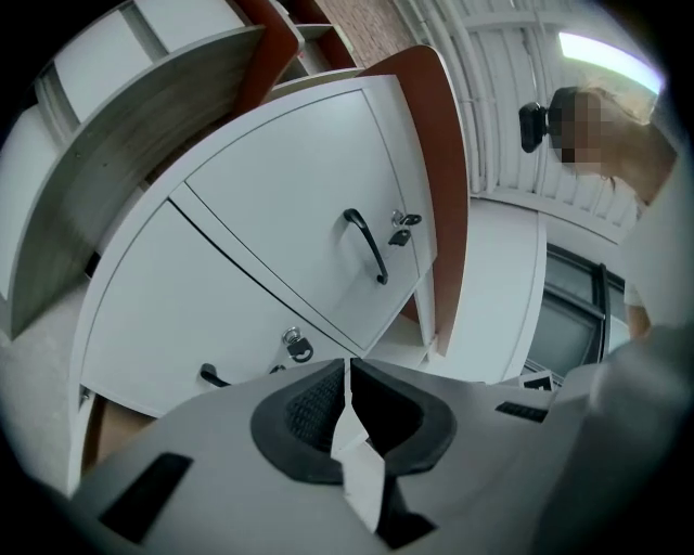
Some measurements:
camera range gap the spot at <437, 229> over the spot at <439, 202>:
0.046 meters
camera range gap the spot at <396, 208> over the spot at <267, 165>:
0.100 meters
camera range gap the spot at <491, 288> over the spot at <360, 297>:
0.822 meters
the spot at <440, 190> → the spot at <360, 297> length:
0.208 meters
viewer distance to the spot at <440, 190>:
0.216 meters
